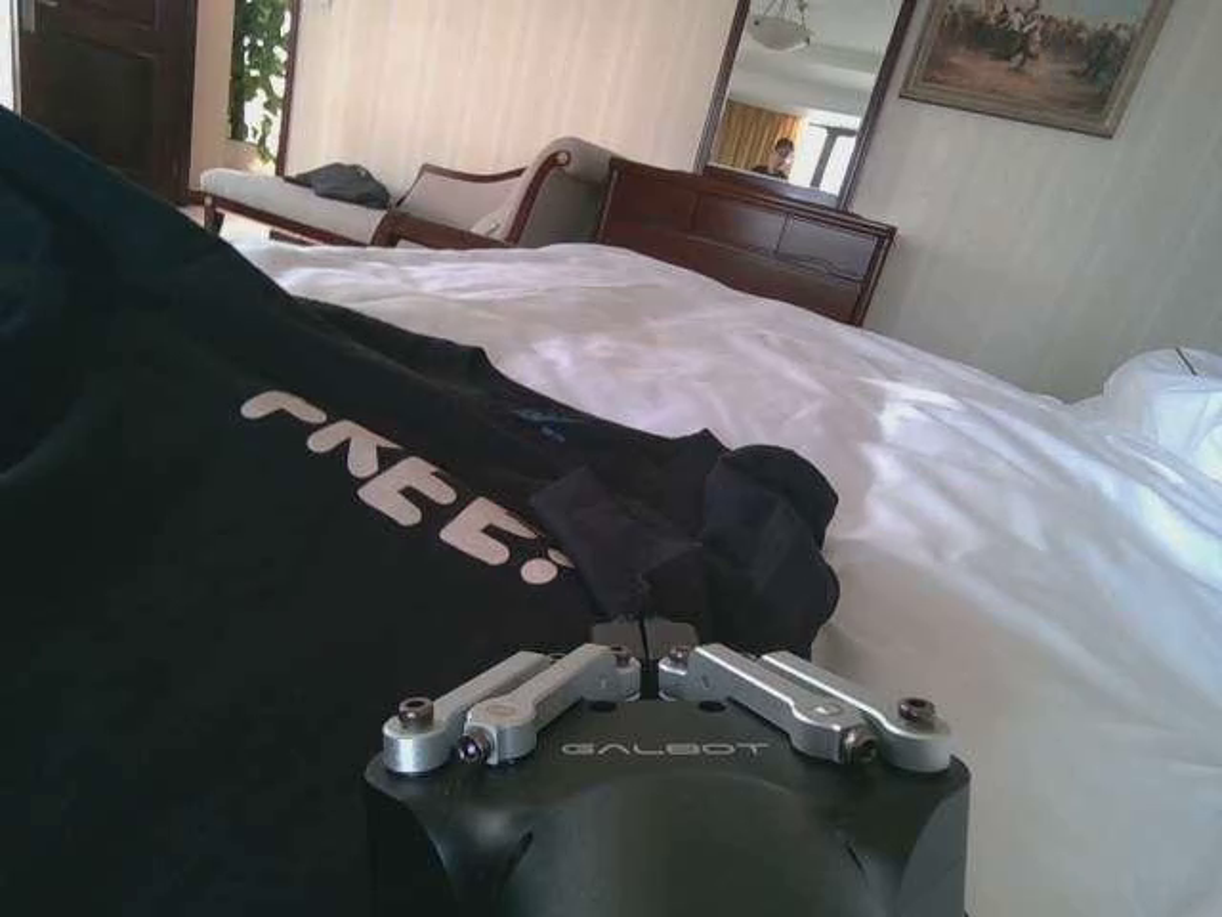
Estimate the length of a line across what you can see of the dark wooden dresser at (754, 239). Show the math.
Physical span ≈ 112.6 cm
Edge pixels: (608, 194), (876, 277)
Span in the image = √((876 - 608)² + (277 - 194)²) = 281 px
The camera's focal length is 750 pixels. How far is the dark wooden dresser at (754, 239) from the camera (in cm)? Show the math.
Depth = focal length × physical span / span in the image = 750 × 112.6 / 281 = 300.5 cm
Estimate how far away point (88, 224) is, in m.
0.41
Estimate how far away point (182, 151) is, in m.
4.46
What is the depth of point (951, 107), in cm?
298.1
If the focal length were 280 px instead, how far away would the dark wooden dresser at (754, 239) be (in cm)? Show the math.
Depth = focal length × physical span / span in the image = 280 × 112.6 / 281 = 112.2 cm
